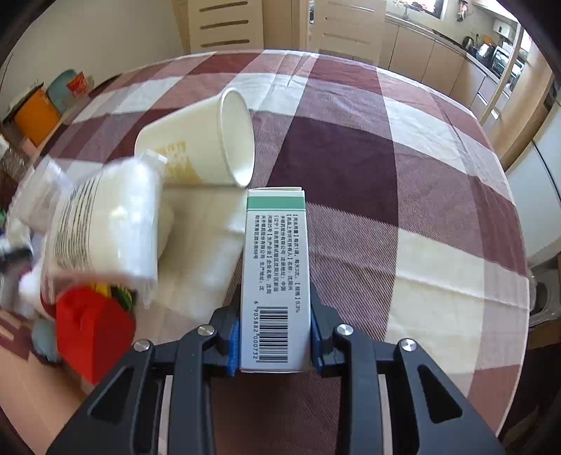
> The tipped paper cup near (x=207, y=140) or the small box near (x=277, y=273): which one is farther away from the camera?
tipped paper cup
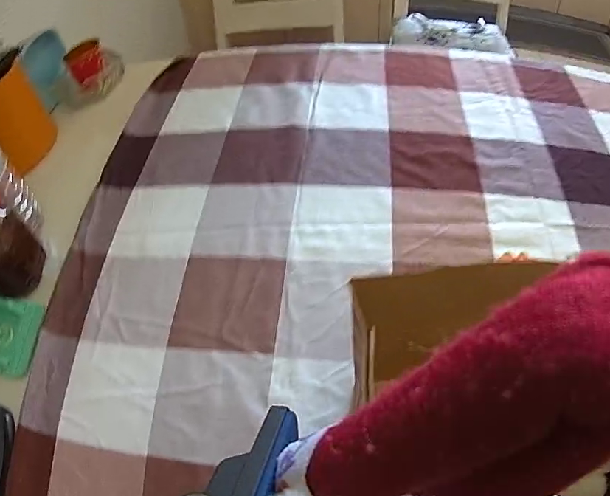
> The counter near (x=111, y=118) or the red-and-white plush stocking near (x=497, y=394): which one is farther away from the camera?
counter
